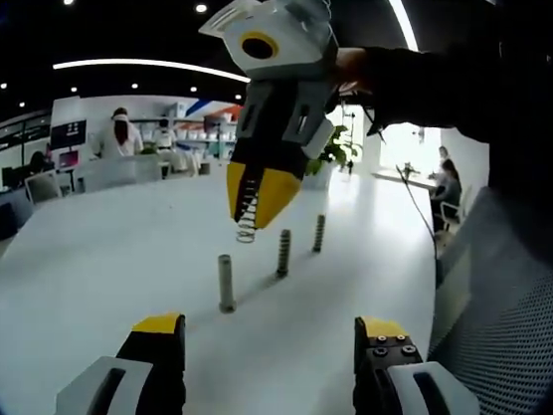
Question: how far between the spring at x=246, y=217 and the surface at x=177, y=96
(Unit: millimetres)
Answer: I get 5028 mm.

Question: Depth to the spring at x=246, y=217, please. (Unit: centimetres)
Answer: It's 16.6 cm away.

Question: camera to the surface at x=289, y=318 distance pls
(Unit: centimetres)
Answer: It's about 18.0 cm away.

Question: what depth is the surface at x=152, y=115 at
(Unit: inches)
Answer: Maybe 149.1 in.

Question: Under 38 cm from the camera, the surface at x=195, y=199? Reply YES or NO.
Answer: NO

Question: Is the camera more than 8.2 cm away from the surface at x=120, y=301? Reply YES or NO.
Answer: YES

